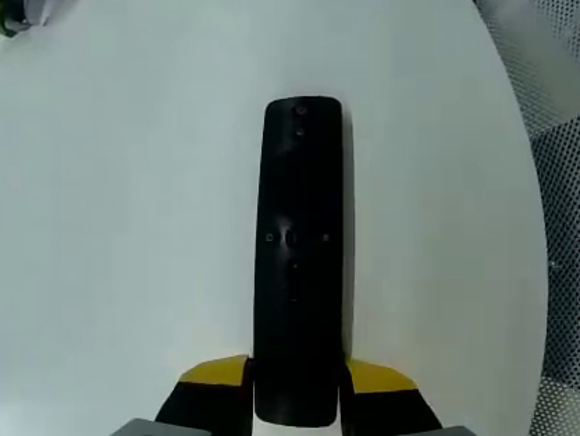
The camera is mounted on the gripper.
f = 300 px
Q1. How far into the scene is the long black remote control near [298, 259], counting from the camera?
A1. 4.5 inches

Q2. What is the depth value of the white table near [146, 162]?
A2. 6.4 inches

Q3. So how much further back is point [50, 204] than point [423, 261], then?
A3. 1.7 inches

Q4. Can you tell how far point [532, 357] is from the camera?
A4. 4.2 inches

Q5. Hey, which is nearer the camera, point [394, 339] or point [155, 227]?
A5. Point [394, 339]

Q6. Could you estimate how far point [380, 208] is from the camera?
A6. 5.4 inches

